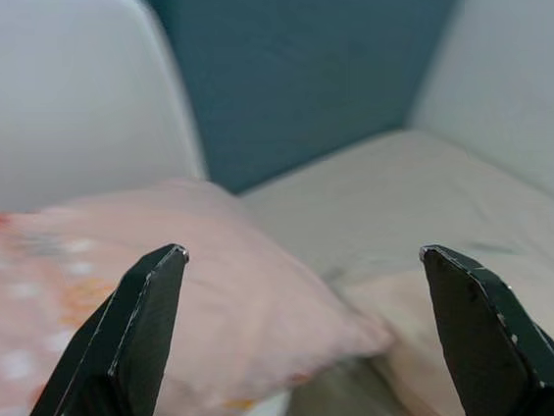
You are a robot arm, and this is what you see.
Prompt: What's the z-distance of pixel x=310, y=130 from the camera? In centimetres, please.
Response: 86.7cm

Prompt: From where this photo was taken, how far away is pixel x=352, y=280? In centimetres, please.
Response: 58.2cm

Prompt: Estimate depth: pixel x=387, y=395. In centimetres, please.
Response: 48.7cm

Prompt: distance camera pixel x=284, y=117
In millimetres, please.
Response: 801mm

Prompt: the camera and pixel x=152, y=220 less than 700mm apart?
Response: yes

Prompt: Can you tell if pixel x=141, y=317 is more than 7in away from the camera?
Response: no

